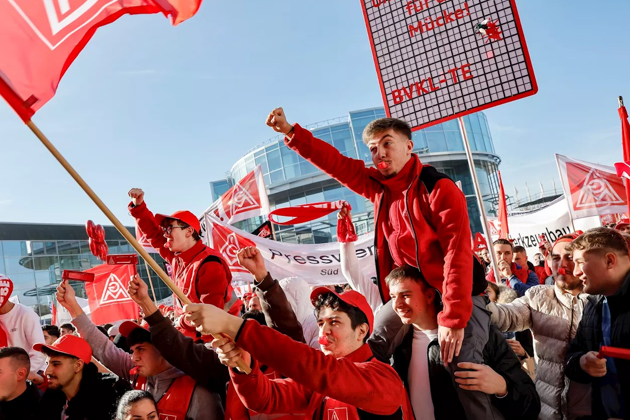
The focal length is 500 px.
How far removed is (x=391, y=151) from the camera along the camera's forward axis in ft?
9.29

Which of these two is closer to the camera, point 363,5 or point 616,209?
point 363,5

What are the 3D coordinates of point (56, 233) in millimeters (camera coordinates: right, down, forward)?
(-14758, 1327, 28766)

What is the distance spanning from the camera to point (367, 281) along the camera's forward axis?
14.5 ft

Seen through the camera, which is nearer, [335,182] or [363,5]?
[363,5]

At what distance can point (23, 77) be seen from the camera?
1.87 metres

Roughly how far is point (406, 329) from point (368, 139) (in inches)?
43.0

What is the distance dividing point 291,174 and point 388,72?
1267 inches

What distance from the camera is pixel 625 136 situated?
4768 mm

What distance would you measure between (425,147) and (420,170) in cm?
3308

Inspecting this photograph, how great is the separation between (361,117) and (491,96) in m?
31.7

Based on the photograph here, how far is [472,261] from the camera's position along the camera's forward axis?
2474 mm

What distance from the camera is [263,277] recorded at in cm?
241

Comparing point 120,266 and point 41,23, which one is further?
point 120,266

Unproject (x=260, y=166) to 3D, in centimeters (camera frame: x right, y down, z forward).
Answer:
(-127, -102, 1168)

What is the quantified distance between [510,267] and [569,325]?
10.5 ft

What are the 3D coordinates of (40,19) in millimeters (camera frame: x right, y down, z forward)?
(-1068, -738, 1956)

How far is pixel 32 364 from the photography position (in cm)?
448

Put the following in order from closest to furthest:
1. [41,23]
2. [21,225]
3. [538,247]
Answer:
[41,23], [538,247], [21,225]

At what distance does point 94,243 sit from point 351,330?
11.5 ft

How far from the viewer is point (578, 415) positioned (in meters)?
2.94

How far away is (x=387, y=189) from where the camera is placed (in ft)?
9.68

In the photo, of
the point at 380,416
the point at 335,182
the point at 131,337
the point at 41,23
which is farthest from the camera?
the point at 335,182
